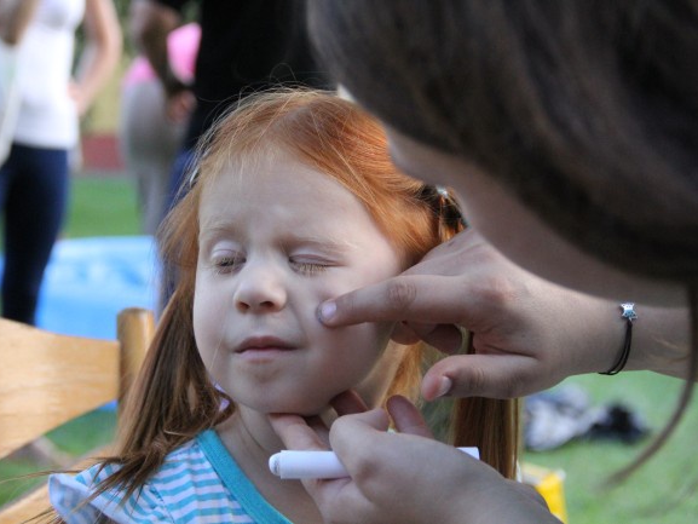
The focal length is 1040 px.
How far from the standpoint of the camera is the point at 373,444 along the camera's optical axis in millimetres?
782

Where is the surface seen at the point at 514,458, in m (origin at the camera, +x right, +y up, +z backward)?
(0.18, -0.21, -1.11)

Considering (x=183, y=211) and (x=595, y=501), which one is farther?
(x=595, y=501)

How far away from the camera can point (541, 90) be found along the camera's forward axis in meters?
0.56

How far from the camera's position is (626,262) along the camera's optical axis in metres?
0.61

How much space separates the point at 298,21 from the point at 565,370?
3.99 ft

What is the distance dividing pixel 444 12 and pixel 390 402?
0.43 meters

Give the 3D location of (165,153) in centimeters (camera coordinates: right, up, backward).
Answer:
(-69, 41, -388)

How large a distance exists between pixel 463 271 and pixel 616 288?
312mm

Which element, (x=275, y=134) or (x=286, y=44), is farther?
(x=286, y=44)

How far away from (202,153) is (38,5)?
1.20m

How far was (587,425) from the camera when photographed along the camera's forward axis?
3.00 m

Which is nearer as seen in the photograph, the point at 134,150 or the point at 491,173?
the point at 491,173

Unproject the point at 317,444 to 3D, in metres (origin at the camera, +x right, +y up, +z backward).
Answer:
(-0.03, -0.16, -0.90)

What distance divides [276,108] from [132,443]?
37cm

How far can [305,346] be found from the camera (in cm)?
93

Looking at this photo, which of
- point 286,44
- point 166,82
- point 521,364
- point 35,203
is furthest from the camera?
point 166,82

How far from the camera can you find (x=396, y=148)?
0.68m

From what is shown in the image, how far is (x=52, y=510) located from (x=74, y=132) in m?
1.73

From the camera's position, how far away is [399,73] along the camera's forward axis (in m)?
0.59

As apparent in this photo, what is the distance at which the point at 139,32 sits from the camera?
2962 millimetres

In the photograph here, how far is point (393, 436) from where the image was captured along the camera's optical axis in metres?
0.79

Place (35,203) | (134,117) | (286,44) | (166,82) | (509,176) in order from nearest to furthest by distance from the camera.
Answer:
(509,176) < (286,44) < (35,203) < (166,82) < (134,117)
